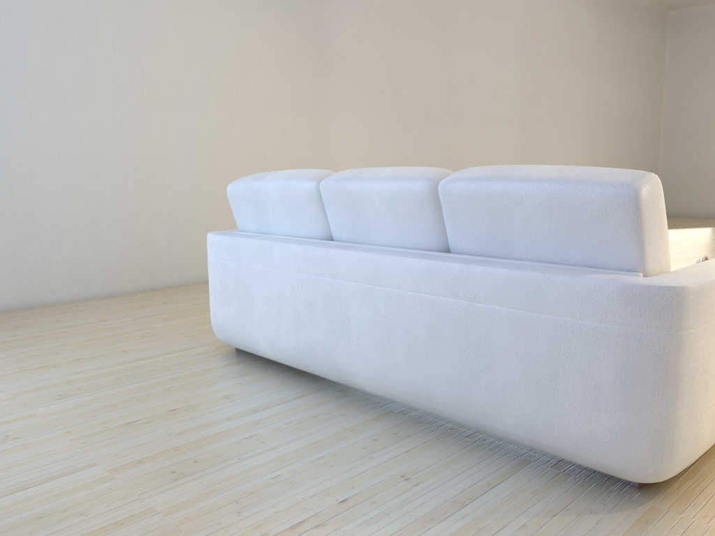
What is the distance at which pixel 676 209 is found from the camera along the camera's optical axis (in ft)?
36.5

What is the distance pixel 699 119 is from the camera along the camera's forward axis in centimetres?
1069

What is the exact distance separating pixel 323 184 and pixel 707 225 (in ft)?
29.4

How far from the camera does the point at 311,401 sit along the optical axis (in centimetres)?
230

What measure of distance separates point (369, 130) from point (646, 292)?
4.77m

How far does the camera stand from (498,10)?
7296 mm

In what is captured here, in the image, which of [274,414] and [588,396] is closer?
[588,396]

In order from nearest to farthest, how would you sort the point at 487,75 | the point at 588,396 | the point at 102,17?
the point at 588,396, the point at 102,17, the point at 487,75

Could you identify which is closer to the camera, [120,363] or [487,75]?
[120,363]

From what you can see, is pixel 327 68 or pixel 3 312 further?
pixel 327 68

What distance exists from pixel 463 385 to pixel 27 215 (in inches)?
128

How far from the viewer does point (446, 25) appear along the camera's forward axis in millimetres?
6655

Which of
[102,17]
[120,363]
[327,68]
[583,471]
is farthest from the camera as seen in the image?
[327,68]

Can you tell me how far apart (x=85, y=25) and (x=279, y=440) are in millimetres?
3378

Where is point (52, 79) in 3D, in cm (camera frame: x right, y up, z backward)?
(-196, 121, -397)

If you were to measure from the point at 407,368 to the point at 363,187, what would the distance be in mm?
653

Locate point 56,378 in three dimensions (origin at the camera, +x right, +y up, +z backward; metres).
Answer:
(-1.26, -0.46, -2.60)

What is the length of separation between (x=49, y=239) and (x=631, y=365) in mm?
3722

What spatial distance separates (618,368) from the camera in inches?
60.4

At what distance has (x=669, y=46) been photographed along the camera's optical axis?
10902 mm

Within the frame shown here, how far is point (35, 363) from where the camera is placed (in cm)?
282

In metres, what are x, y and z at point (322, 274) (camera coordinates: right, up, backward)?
(-0.13, -0.02, -2.30)

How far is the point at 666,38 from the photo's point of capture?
10.9 meters
